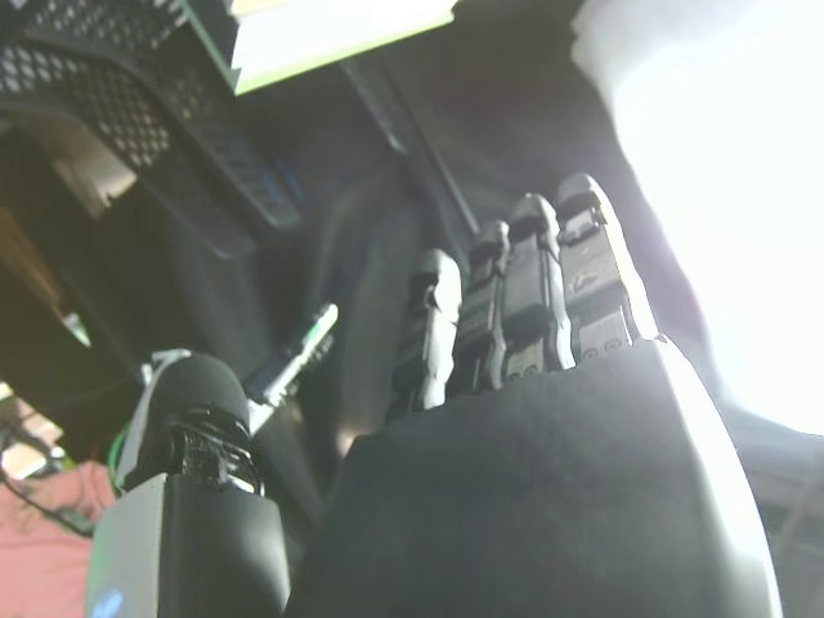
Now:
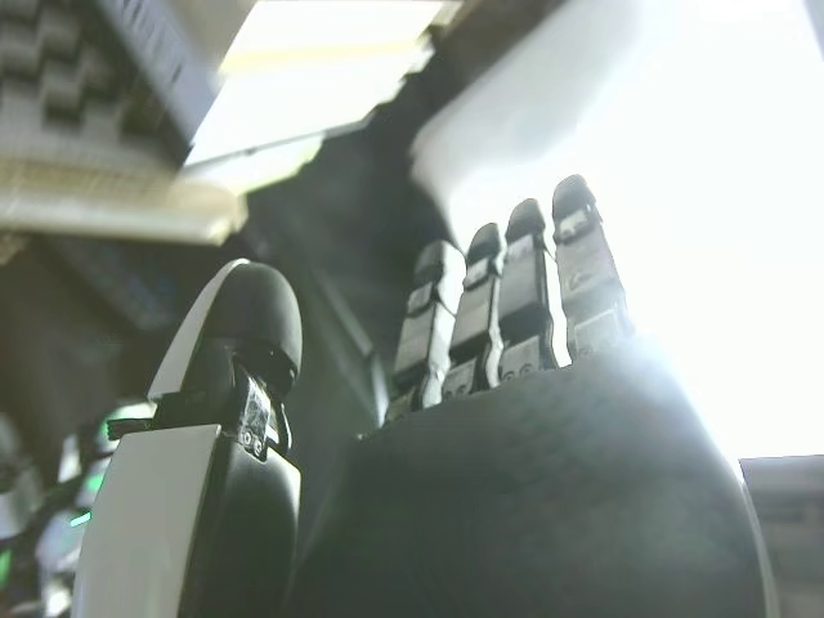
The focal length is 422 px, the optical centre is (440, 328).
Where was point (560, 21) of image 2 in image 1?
out of view
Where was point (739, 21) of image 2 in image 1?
out of view
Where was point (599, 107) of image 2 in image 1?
out of view
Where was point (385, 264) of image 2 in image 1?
[523, 173]
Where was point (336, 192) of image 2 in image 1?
[476, 83]
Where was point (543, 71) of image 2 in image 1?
out of view
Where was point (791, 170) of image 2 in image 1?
out of view
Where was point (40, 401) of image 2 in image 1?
[193, 290]
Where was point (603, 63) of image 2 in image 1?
out of view
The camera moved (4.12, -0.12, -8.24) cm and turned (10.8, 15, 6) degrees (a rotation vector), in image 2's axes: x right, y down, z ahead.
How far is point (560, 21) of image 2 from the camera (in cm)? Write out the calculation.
Same point in image 1: out of view, so can't triangulate
Depth: about 60.9 cm
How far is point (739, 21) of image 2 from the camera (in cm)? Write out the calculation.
Same point in image 1: out of view, so can't triangulate
Depth: about 50.9 cm
